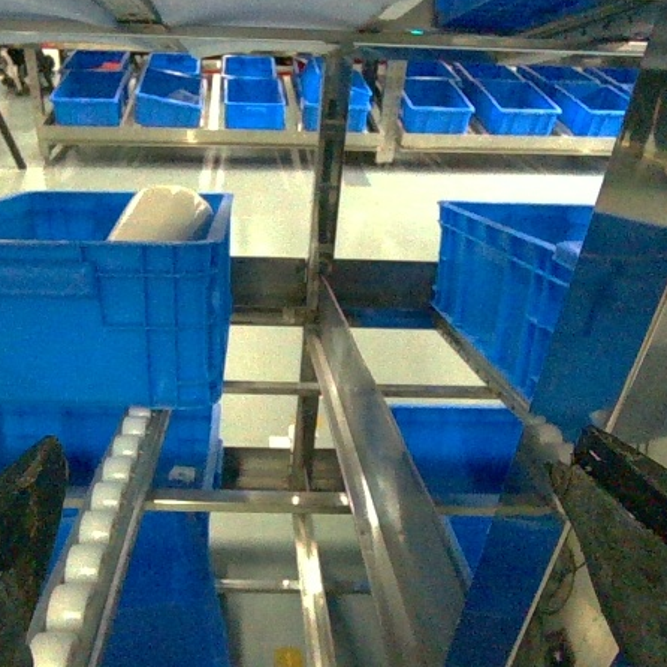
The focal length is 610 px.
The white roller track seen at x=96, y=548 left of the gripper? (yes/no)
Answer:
yes
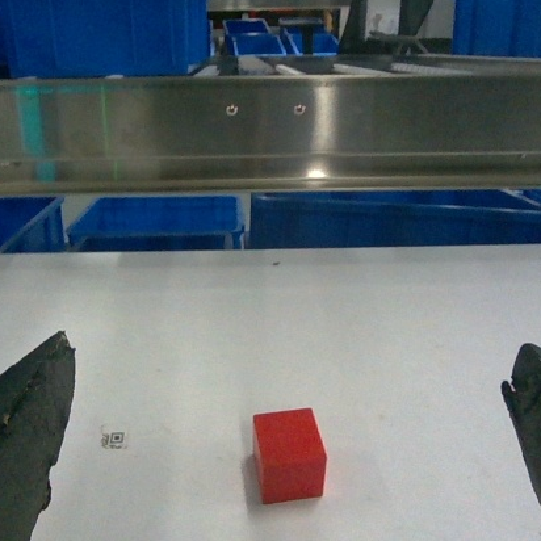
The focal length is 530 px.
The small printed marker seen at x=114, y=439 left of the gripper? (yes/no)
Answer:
yes
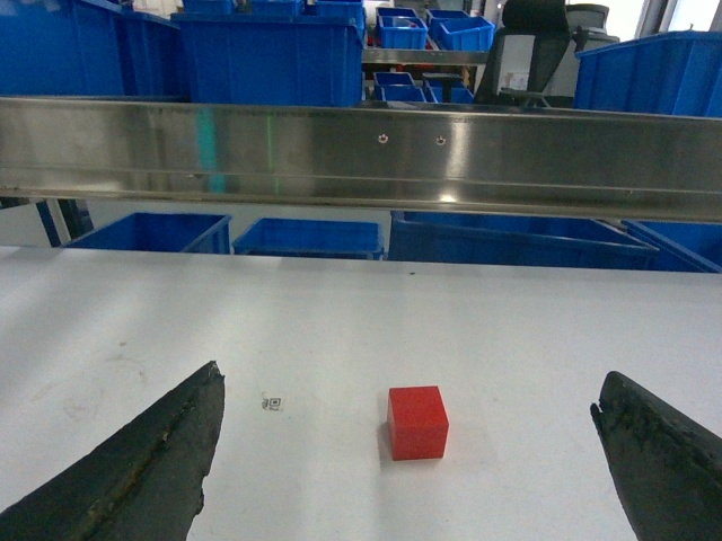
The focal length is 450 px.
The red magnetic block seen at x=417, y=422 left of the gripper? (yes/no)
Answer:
no
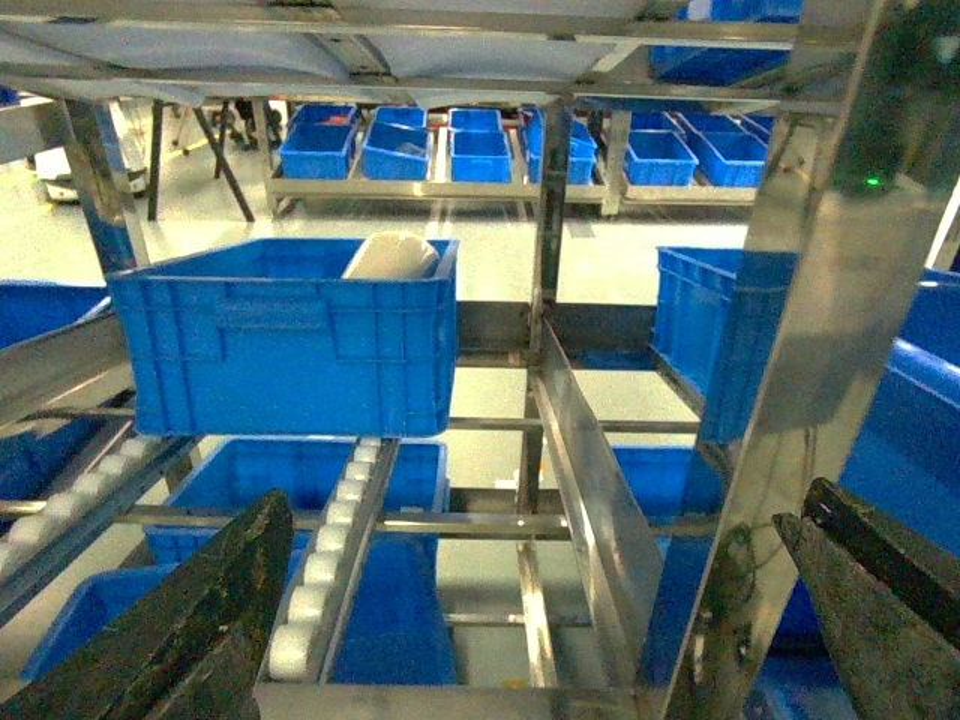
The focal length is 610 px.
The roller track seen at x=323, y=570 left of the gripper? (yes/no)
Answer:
yes
